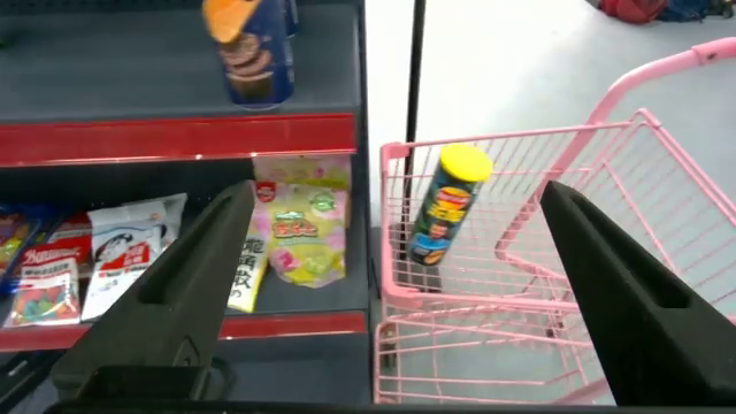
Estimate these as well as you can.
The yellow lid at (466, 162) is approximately 7 cm in width.
